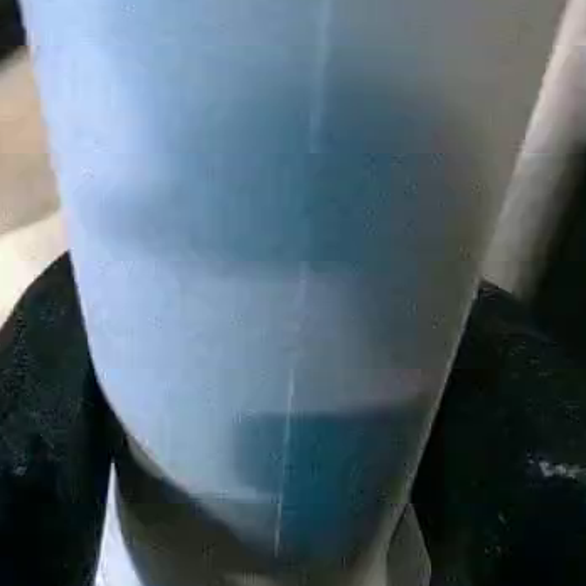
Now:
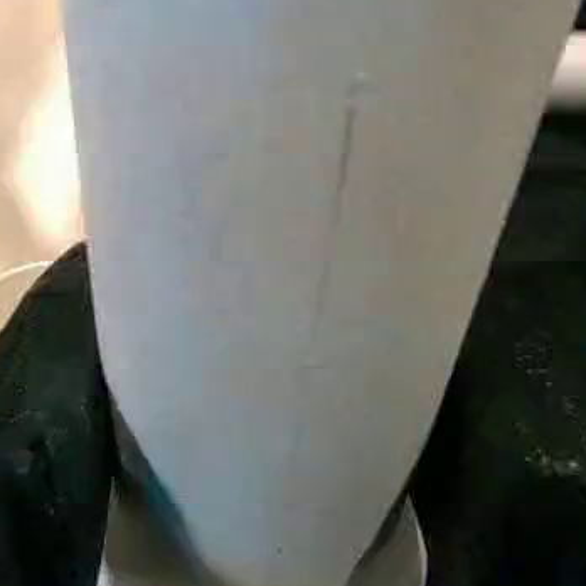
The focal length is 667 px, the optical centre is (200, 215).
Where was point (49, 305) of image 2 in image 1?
on the gripper
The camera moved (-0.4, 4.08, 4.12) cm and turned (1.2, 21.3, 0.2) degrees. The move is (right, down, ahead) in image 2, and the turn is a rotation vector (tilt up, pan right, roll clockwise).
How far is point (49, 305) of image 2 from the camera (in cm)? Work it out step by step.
Match in image 1: it moves with the camera, so can't triangulate
Estimated depth ≈ 7.8 cm
